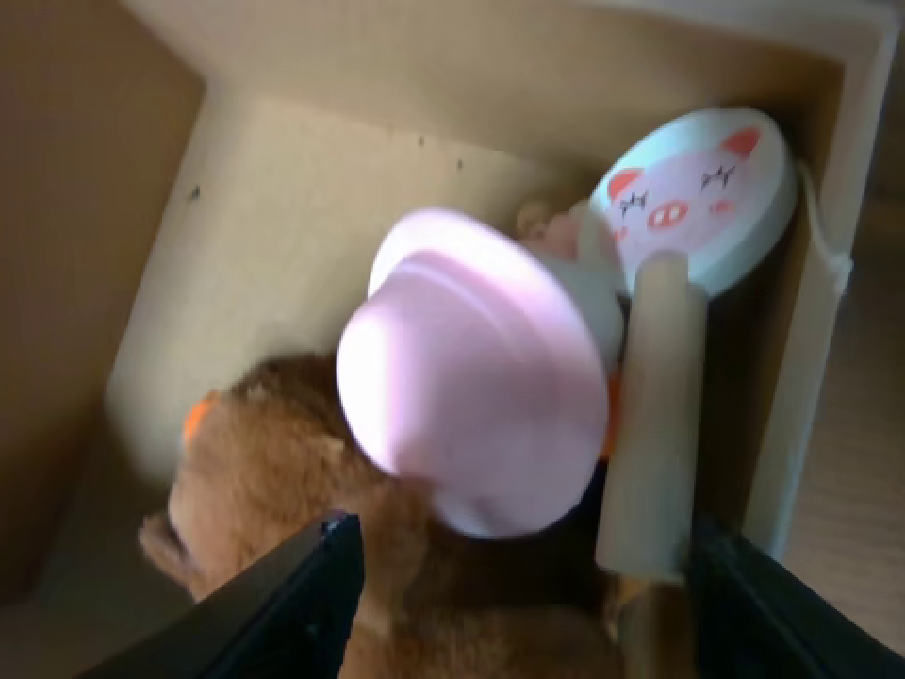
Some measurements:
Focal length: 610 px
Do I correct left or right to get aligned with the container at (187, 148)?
left

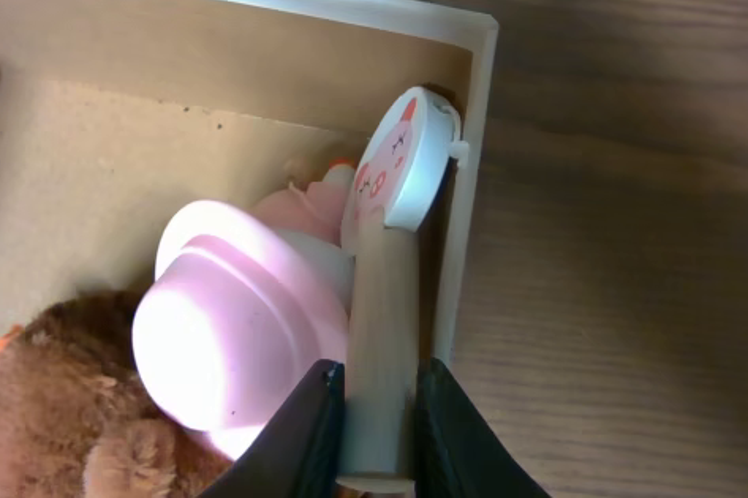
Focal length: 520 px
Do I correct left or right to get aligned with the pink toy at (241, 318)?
left

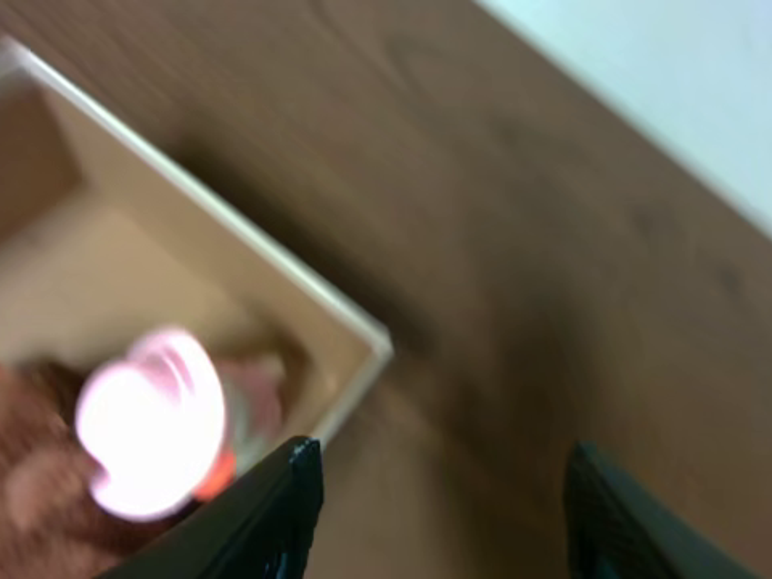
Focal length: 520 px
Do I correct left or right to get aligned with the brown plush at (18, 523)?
left

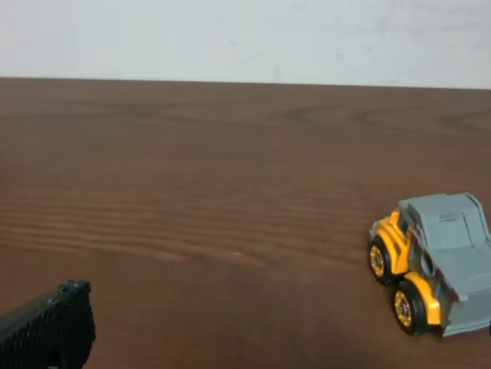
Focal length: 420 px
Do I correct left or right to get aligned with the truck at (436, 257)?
right

